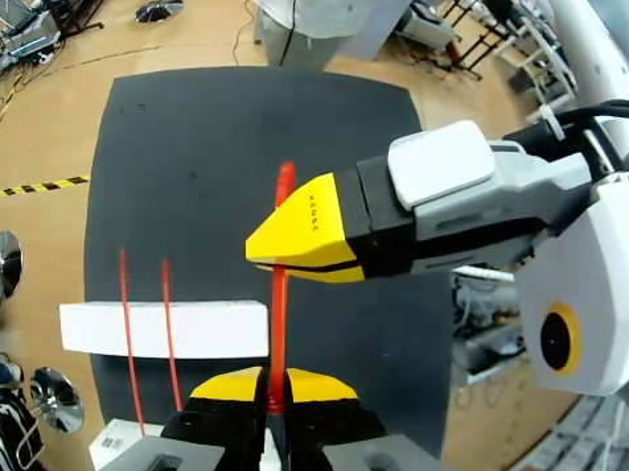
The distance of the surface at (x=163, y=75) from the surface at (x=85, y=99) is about 1268 millimetres.
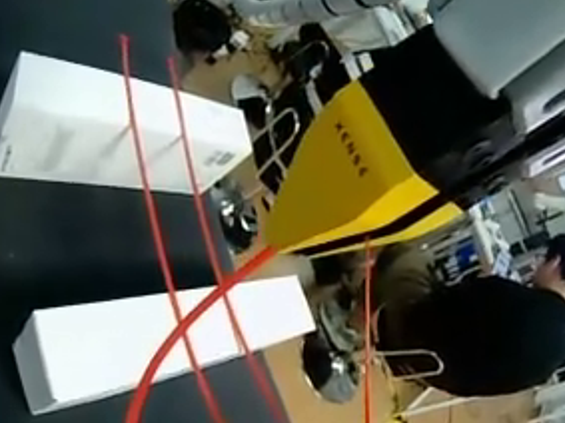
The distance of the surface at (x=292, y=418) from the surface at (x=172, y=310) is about 1340 millimetres.
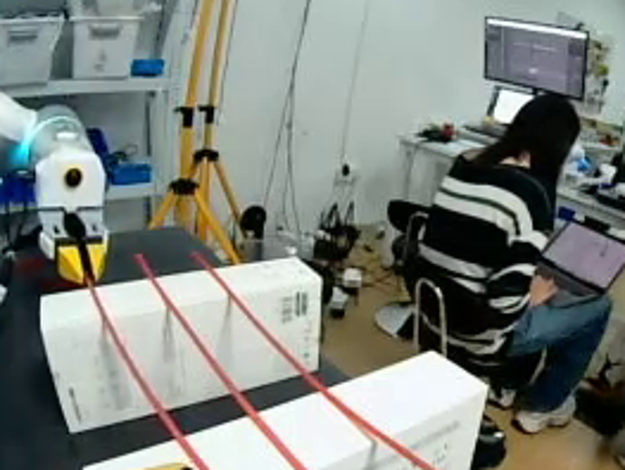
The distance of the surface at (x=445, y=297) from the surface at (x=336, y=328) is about 1105 millimetres.
